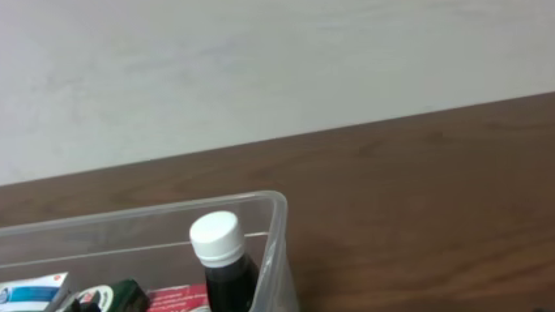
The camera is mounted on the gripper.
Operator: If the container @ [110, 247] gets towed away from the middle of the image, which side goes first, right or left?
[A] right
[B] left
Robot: [B] left
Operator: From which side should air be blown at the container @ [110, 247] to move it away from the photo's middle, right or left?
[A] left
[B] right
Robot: [B] right
